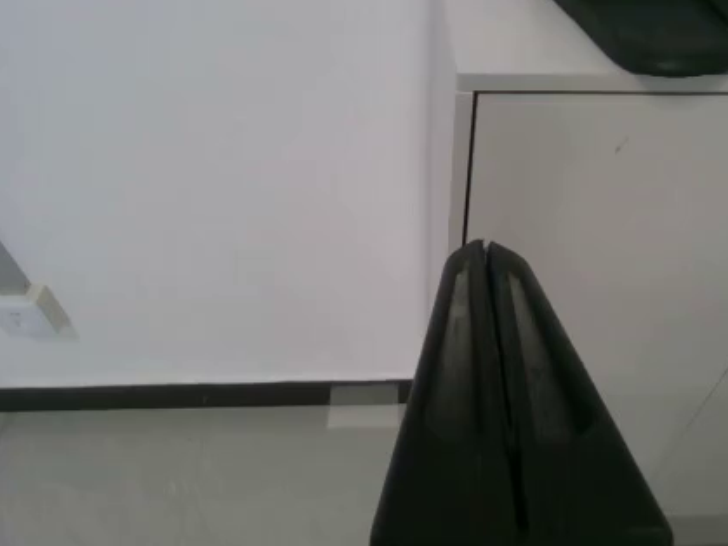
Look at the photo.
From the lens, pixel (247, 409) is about 94cm away.
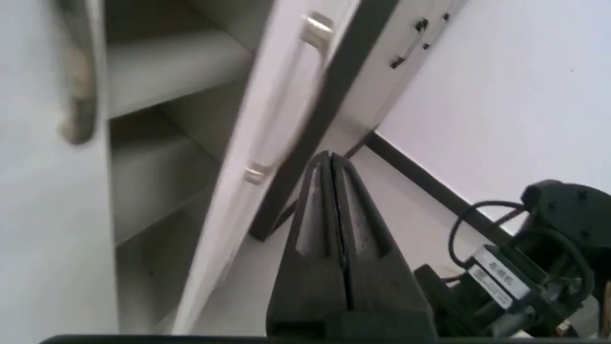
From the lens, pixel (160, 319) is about 58cm away.
